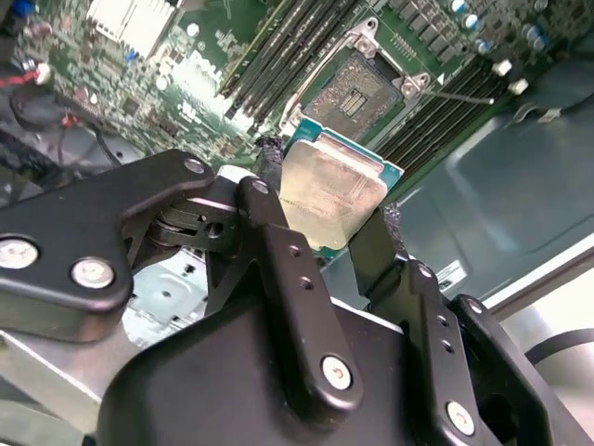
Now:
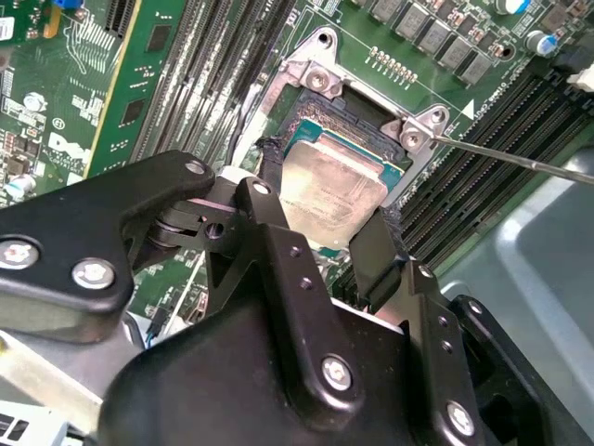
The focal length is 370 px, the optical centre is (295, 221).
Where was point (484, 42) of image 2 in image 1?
[453, 41]
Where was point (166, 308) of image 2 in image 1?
hidden
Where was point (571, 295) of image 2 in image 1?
[480, 182]
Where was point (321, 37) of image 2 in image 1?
[369, 23]
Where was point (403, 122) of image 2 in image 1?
[404, 78]
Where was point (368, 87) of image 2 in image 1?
[389, 56]
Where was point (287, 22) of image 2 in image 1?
[353, 11]
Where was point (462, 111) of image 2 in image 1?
[437, 79]
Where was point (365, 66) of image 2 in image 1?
[389, 43]
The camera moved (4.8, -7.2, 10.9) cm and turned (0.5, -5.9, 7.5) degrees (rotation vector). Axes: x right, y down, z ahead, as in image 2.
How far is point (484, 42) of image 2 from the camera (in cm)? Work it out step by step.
In image 1: (453, 41)
Lens distortion: small
Corrected for the turn = (453, 41) rotated by (-0.5, 5.9, -7.5) degrees = (473, 14)
Parallax in y = 14 − 42 = -28 px
Pixels from centre = 14 − 221 = -207 px
Depth = (focal length × move down − pixels from centre × move ahead) ÷ parallax = (370 × (-7.2) − (-207) × 10.9) ÷ (-28) = (-2664 − (-2256.3)) ÷ (-28) = -407.7 ÷ (-28) = 14.6 cm
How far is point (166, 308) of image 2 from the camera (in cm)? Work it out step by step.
In image 1: hidden, so can't triangulate
Estimated depth ≈ 22.4 cm
